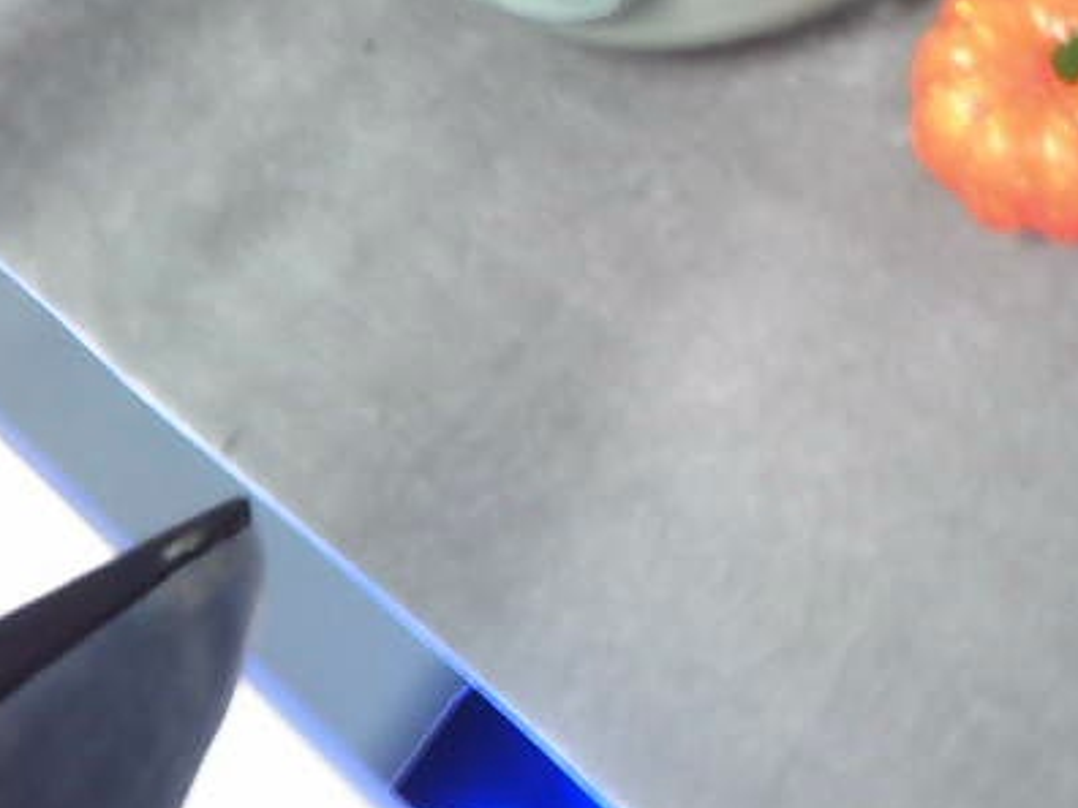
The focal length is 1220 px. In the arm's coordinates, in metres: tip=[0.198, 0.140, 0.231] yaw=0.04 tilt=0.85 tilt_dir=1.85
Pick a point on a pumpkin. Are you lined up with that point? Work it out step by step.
Pumpkin: pixel (1068, 96)
Spot straight below the gripper: (898, 746)
Offset right in the image ≈ 0.061 m
Offset up in the image ≈ 0.156 m
Image right, in the arm's axes = (cos(yaw), sin(yaw)) = (cos(0.04), sin(0.04)) = (0.999, 0.040)
Image up, in the arm's axes = (-sin(yaw), cos(yaw)) = (-0.040, 0.999)
Move = offset right · image right + offset up · image up = 0.061 · (0.999, 0.040) + 0.156 · (-0.040, 0.999) = (0.055, 0.158) m
New position = tip + move = (0.198, 0.140) + (0.055, 0.158) = (0.253, 0.298) m
Distance to move = √(0.055² + 0.158²) = 0.167 m
Lined up (within 0.02 m)? 0.167 ≥ 0.02, so no
